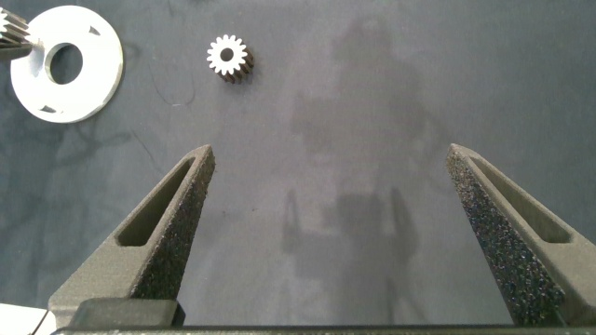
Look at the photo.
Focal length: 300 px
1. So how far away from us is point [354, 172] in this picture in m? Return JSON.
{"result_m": 0.305}
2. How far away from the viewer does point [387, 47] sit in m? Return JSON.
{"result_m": 0.309}
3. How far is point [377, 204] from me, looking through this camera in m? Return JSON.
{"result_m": 0.301}
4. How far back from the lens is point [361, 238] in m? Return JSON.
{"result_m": 0.300}
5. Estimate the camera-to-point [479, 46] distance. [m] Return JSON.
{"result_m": 0.298}
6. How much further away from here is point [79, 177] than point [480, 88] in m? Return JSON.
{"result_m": 0.050}
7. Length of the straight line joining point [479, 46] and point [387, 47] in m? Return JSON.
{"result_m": 0.088}
